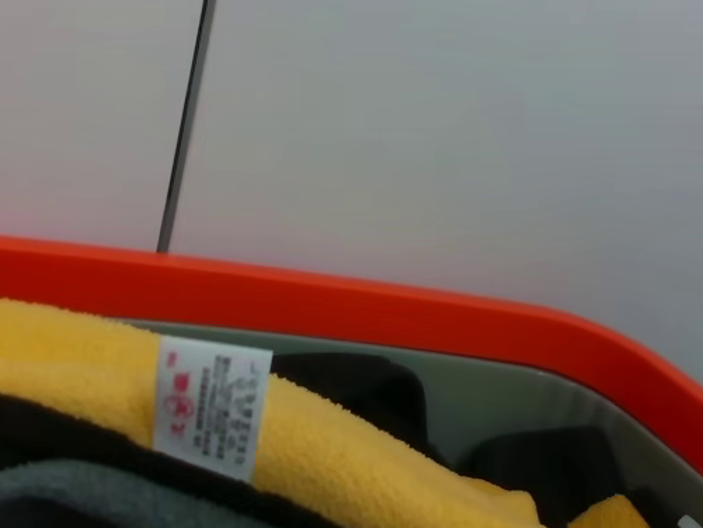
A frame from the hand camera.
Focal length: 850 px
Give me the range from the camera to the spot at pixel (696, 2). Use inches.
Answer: The depth is 12.4 inches.
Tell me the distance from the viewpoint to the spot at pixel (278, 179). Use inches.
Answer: The camera is 12.0 inches from the spot at pixel (278, 179).
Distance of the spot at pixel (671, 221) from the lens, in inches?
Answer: Somewhere near 14.0 inches.
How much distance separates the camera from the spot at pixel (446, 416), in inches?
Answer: 13.8 inches, roughly.
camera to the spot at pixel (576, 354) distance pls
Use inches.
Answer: I'd estimate 13.6 inches.
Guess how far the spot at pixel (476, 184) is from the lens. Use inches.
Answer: About 12.8 inches.
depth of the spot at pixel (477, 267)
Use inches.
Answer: The depth is 13.5 inches.
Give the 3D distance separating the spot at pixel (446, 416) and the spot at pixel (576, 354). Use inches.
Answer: ~2.3 inches
